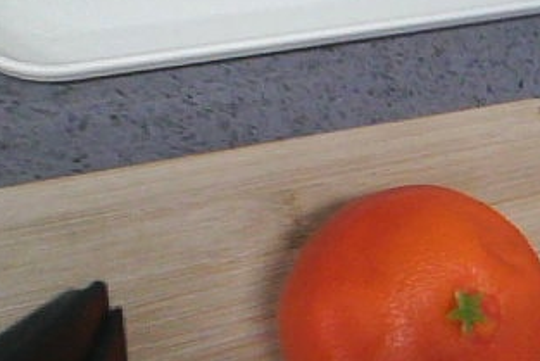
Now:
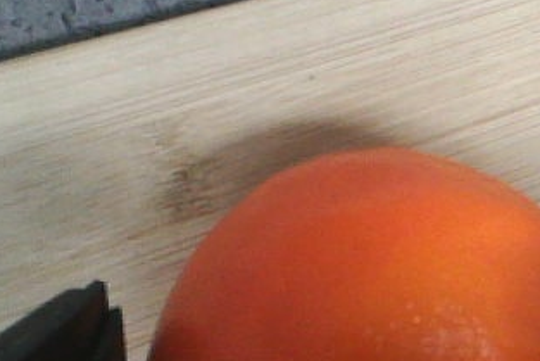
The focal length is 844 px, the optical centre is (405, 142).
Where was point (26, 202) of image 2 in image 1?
[209, 229]
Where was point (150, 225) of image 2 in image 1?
[277, 248]
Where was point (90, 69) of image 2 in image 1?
[250, 160]
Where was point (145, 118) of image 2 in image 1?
[278, 188]
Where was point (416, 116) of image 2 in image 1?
hidden
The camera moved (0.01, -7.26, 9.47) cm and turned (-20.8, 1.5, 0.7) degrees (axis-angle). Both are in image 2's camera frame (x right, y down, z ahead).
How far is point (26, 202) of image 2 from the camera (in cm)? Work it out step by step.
In image 1: (209, 229)
Lens distortion: small
With the camera's turn undone = (209, 229) rotated by (20.8, -1.5, -0.7) degrees = (178, -81)
Shift in y = -81 − 202 = -283 px
Pixels from centre = -81 − 142 = -223 px
Depth = (focal length × move down − pixels from centre × move ahead) ÷ shift = (844 × (-7.26) − (-223) × 9.47) ÷ (-283) = (-6127.44 − (-2111.81)) ÷ (-283) = -4015.63 ÷ (-283) = 14.2 cm
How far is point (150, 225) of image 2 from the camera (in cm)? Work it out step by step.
In image 1: (277, 248)
Lens distortion: small
With the camera's turn undone = (277, 248) rotated by (20.8, -1.5, -0.7) degrees = (251, -61)
Shift in y = -61 − 225 = -286 px
Pixels from centre = -61 − 142 = -203 px
Depth = (focal length × move down − pixels from centre × move ahead) ÷ shift = (844 × (-7.26) − (-203) × 9.47) ÷ (-286) = (-6127.44 − (-1922.41)) ÷ (-286) = -4205.03 ÷ (-286) = 14.7 cm
